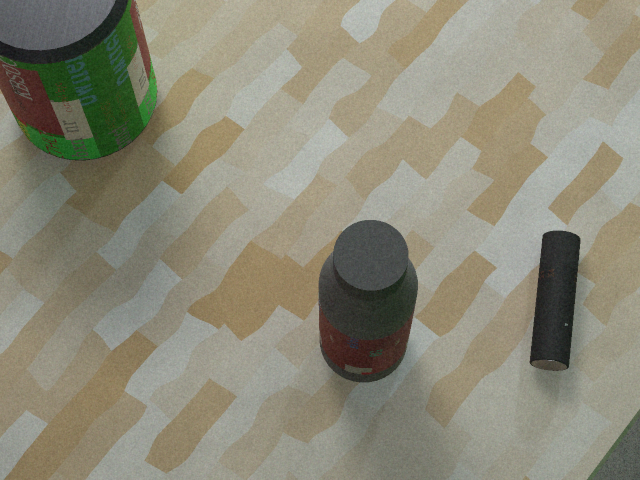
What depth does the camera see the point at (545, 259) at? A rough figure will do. That's 25 inches.
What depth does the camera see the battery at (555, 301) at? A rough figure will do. That's 25 inches.
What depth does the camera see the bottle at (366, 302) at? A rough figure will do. That's 21 inches.
